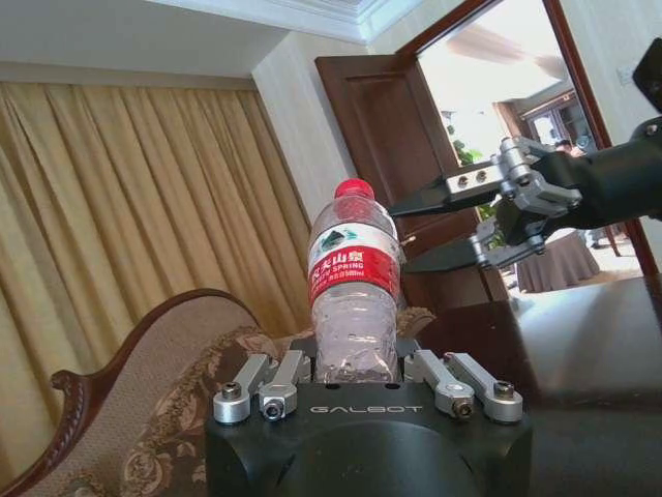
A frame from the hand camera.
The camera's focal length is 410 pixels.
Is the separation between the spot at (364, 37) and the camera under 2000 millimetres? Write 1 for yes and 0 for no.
0
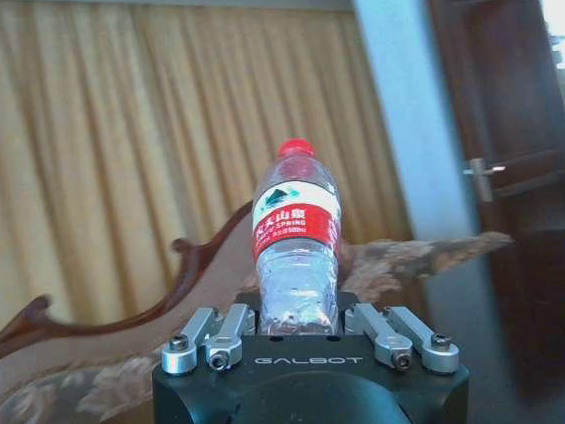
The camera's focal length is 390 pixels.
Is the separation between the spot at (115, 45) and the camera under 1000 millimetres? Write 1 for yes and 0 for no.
0
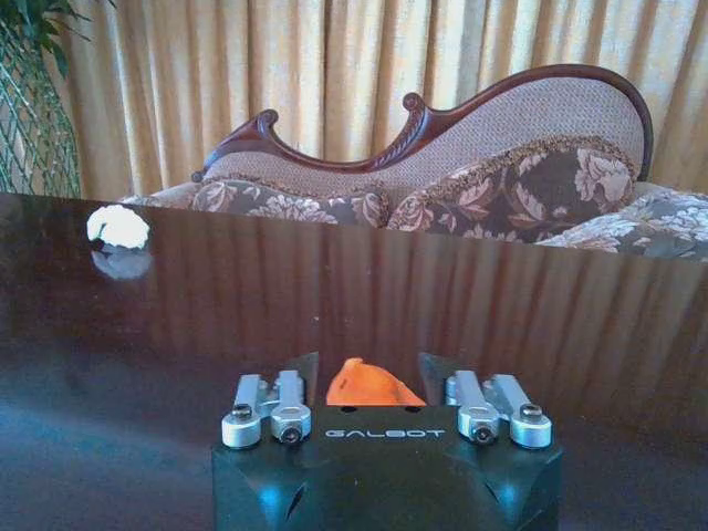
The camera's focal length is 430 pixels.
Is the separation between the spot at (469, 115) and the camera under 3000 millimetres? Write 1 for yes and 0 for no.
1
